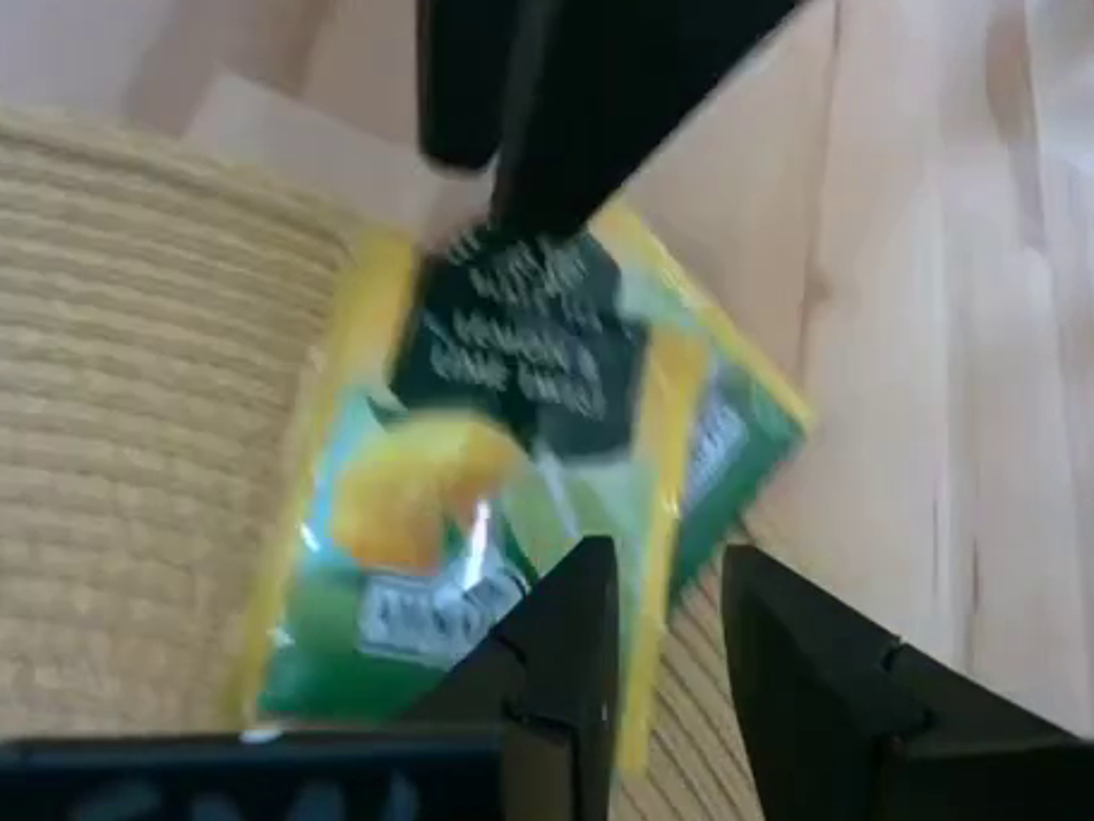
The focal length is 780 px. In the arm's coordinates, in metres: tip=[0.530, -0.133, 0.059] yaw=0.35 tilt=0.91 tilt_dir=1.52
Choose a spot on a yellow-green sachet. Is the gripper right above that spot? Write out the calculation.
Yellow-green sachet: pixel (471, 481)
Where the gripper would land: (585, 623)
Gap right in the image: about -0.026 m
Gap up in the image: about 0.016 m
Image right, in the arm's axes = (cos(yaw), sin(yaw)) = (cos(0.35), sin(0.35)) = (0.939, 0.343)
Image up, in the arm's axes = (-sin(yaw), cos(yaw)) = (-0.343, 0.939)
Move = gap right * image right + gap up * image up = -0.026 * (0.939, 0.343) + 0.016 * (-0.343, 0.939) = (-0.030, 0.006) m
Target = tip + move = (0.530, -0.133) + (-0.030, 0.006) = (0.500, -0.127) m
Length of the move = sqrt((-0.030)^2 + 0.006^2) = 0.031 m
Lined up (within 0.02 m)? 0.031 >= 0.02, so no
